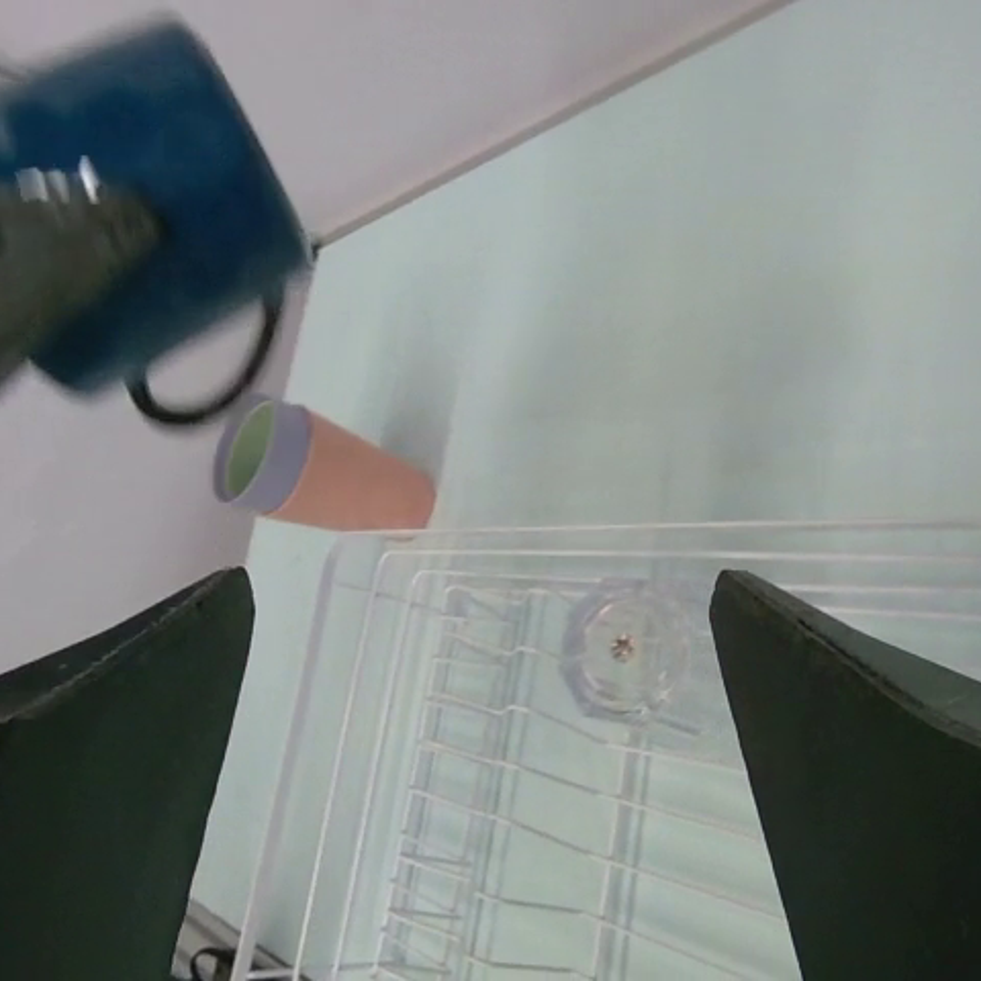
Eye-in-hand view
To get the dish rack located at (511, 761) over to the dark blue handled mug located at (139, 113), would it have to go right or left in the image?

left

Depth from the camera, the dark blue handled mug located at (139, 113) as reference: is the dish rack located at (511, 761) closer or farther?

farther

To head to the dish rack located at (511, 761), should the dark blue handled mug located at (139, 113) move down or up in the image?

down

